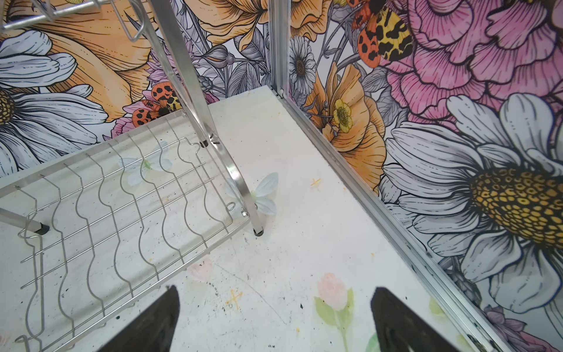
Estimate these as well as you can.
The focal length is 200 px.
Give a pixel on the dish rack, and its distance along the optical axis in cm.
[188, 82], 17 centimeters

